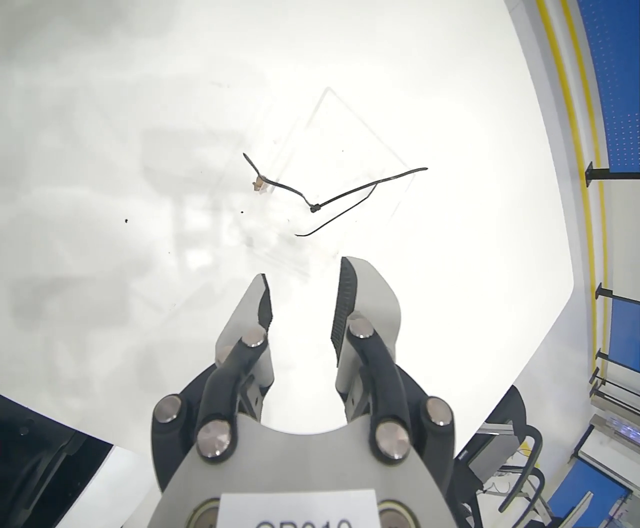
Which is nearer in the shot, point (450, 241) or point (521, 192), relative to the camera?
point (450, 241)

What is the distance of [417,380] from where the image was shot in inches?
12.35

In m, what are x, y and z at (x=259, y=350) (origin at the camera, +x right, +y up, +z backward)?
(-0.018, -0.030, -0.081)

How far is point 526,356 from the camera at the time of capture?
0.438 metres

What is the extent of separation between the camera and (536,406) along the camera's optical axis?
221.3 centimetres

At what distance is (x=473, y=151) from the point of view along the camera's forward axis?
10.50 inches

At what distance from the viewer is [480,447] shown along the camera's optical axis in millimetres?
709

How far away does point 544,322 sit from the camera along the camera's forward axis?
443mm

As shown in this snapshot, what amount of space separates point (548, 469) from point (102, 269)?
16.900ft

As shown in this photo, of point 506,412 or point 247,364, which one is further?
point 506,412

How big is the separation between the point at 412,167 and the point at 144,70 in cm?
23.0

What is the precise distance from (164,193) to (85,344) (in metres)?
0.119

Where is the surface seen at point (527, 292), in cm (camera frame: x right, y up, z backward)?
(36.4, -5.1, -38.7)

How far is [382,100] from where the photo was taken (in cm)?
20.9

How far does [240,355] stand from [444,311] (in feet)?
0.987

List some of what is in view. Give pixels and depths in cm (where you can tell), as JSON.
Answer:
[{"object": "clear plastic sheet", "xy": [351, 135]}, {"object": "small brown scrap", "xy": [257, 183], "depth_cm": 18.4}, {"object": "black zip tie", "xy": [319, 206]}]

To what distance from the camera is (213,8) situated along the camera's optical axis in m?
0.145

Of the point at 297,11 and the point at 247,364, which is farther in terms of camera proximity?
the point at 297,11
